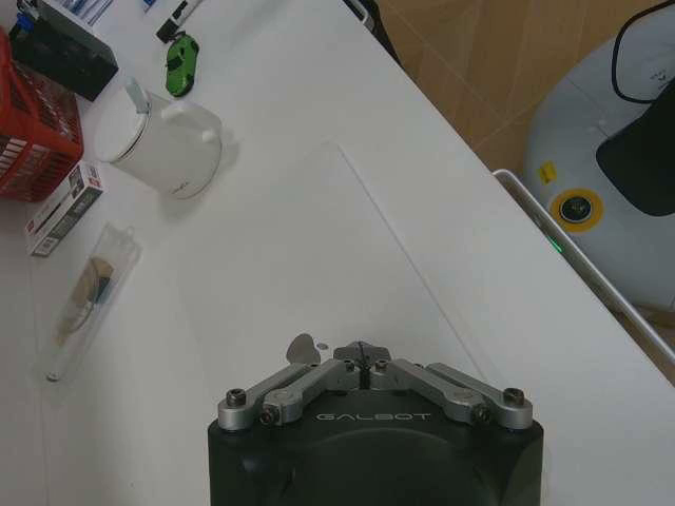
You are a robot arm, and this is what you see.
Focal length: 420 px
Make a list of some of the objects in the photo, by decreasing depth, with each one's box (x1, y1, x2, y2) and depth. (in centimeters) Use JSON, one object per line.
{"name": "black box", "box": [11, 1, 118, 101], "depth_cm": 57.3}
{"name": "small white box", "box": [24, 161, 103, 257], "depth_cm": 56.5}
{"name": "red plastic basket", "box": [0, 28, 83, 201], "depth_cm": 56.5}
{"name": "green toy car", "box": [166, 33, 199, 97], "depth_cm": 51.3}
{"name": "clear plastic case", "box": [37, 223, 140, 384], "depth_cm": 50.9}
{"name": "white mug", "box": [95, 79, 223, 199], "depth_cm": 41.1}

